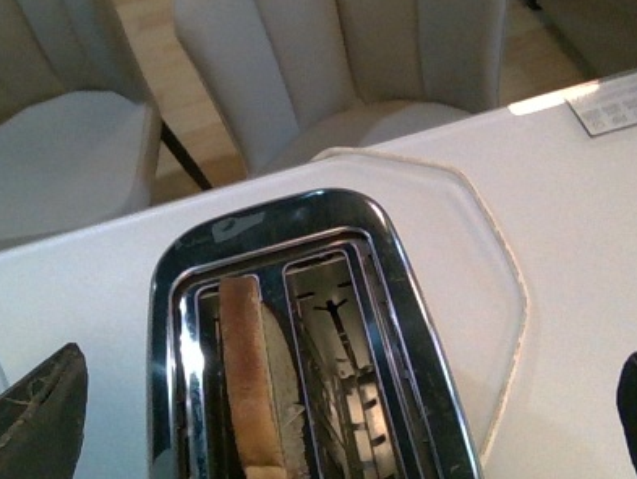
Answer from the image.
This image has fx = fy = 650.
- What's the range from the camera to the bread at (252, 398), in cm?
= 29.9
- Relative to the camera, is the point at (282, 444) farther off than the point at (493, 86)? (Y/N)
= N
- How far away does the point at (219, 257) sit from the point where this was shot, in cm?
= 40.2
